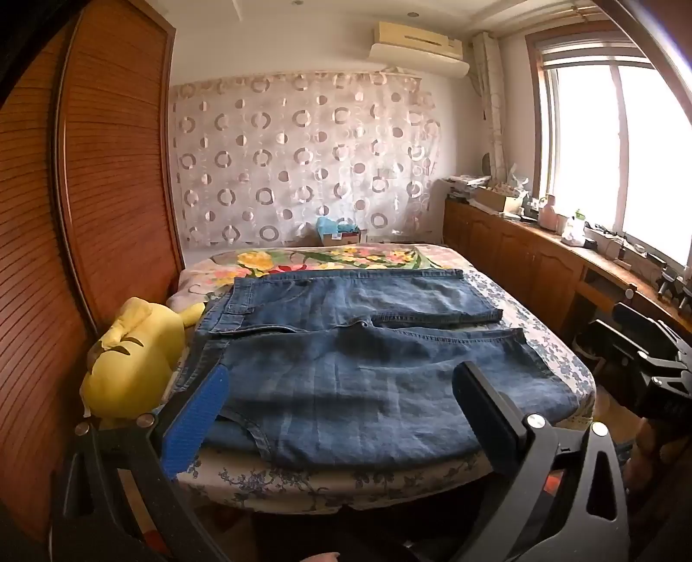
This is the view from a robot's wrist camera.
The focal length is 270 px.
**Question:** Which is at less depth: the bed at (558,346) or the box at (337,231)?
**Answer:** bed

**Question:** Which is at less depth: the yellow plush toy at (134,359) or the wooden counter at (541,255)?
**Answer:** yellow plush toy

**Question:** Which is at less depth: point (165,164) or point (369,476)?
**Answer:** point (369,476)

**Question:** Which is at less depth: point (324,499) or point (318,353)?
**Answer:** point (324,499)

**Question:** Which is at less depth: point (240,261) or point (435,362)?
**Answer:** point (435,362)

